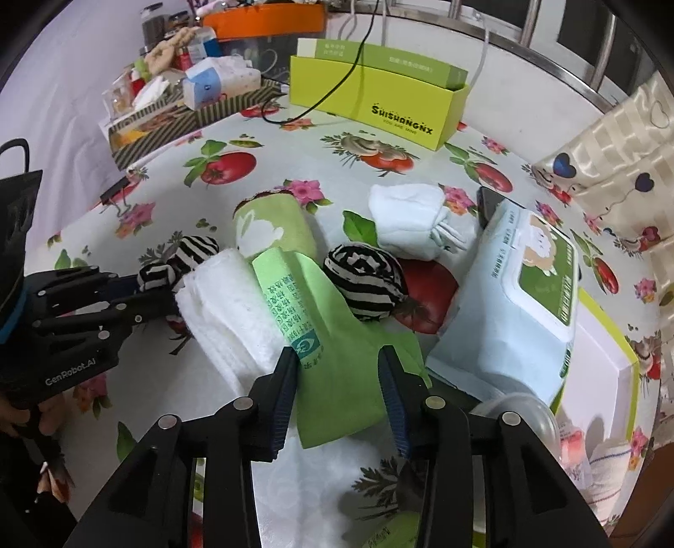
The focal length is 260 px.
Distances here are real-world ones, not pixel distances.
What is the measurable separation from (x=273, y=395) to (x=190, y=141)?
0.38 m

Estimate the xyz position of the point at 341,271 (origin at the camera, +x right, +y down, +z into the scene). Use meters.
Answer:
(0.003, -0.009, 0.150)

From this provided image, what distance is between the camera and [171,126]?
286 millimetres

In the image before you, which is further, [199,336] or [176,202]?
[176,202]

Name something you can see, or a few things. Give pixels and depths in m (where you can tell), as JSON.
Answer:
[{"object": "green sock", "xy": [337, 358], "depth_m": 0.118}, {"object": "paper label band", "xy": [290, 303]}, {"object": "white fluffy cloth", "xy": [227, 303], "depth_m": 0.113}]

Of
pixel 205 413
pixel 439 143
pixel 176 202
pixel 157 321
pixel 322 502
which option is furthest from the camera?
pixel 439 143

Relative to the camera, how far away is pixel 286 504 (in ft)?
0.35

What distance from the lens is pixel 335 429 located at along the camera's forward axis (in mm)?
109

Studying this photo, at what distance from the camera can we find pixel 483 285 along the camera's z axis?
12.5cm

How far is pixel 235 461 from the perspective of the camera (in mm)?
51

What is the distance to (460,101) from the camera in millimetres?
289

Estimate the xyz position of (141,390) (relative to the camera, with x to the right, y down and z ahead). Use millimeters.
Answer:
(-135, 72, 131)

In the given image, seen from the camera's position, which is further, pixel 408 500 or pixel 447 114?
pixel 447 114

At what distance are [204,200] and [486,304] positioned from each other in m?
0.26

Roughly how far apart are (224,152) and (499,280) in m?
0.32

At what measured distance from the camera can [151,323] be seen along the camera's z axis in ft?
0.52

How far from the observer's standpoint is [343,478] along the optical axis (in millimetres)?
120

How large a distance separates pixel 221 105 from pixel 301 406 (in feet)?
1.47
